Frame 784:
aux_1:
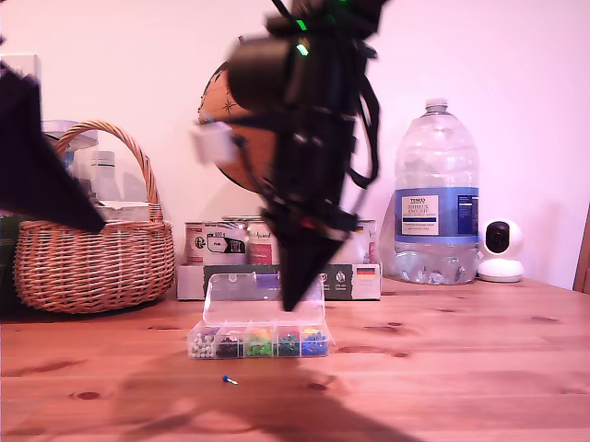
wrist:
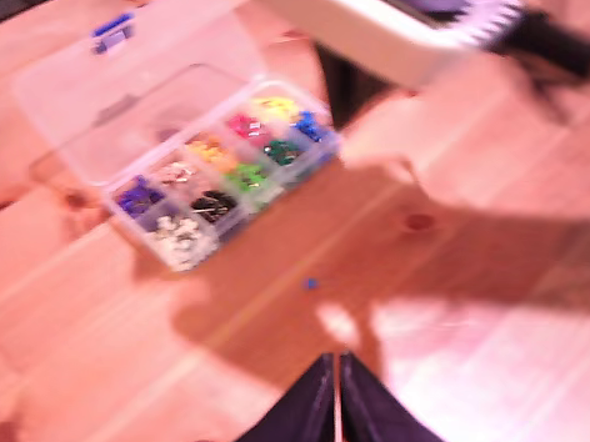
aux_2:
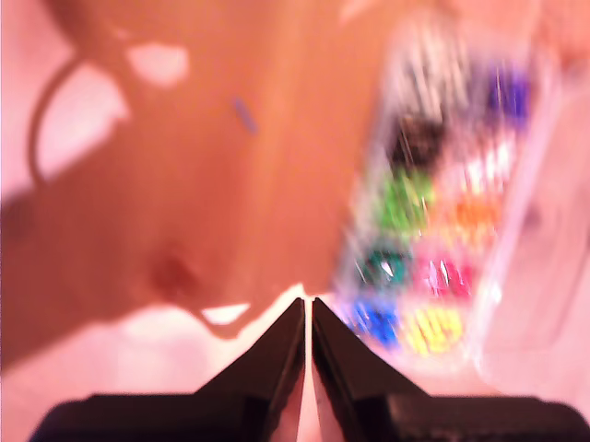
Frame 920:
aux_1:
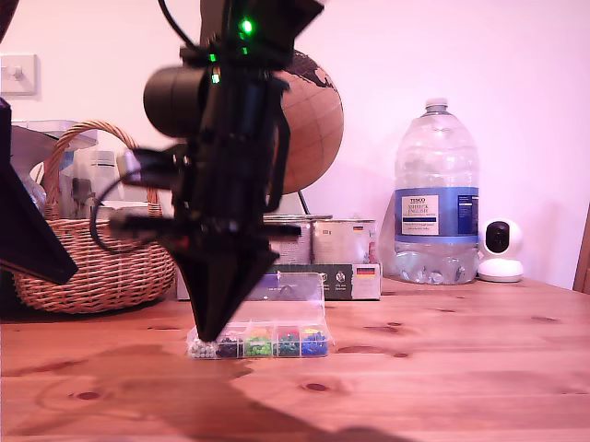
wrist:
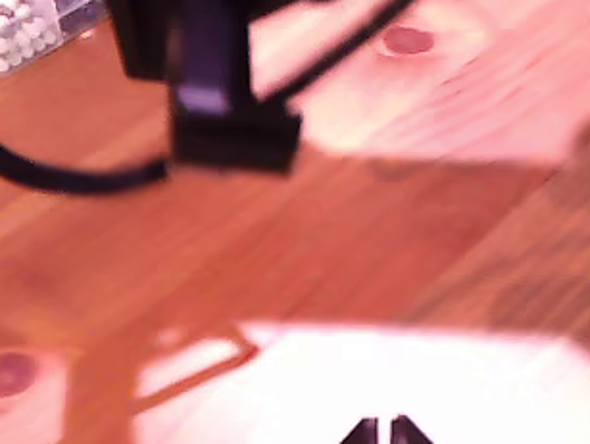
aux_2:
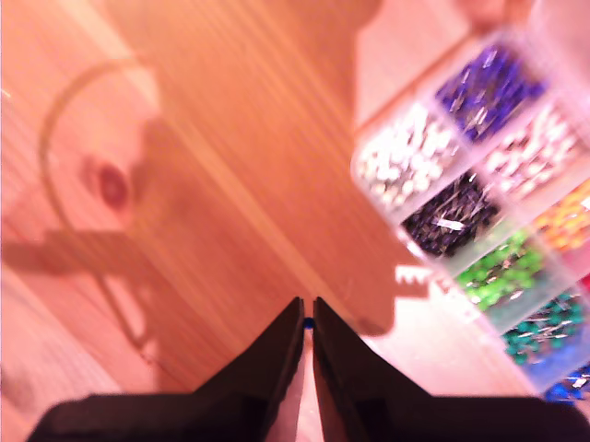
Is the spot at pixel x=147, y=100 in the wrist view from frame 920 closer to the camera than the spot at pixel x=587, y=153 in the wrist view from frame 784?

yes

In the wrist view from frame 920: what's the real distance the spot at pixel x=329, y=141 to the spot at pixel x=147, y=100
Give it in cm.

6

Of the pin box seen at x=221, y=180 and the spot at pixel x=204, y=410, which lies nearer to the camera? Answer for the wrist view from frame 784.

spot at pixel x=204, y=410

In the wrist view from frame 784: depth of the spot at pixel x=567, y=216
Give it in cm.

29

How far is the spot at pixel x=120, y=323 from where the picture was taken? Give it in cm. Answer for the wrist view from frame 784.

27

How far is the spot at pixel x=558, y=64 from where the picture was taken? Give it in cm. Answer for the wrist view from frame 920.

28

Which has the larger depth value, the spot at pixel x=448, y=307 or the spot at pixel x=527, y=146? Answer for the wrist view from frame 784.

spot at pixel x=527, y=146

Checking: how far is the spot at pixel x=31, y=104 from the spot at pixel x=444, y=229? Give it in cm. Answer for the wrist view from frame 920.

12

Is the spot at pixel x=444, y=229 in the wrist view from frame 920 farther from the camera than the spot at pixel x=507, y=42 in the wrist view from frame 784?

yes

